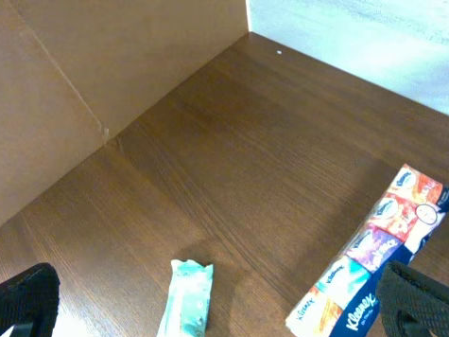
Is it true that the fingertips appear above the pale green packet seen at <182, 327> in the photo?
Yes
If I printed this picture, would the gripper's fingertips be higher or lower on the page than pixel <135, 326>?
Higher
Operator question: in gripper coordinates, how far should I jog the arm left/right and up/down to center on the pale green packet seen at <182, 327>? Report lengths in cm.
5.6cm to the left and 25.5cm down
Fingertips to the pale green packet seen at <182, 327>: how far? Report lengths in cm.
About 31.5cm
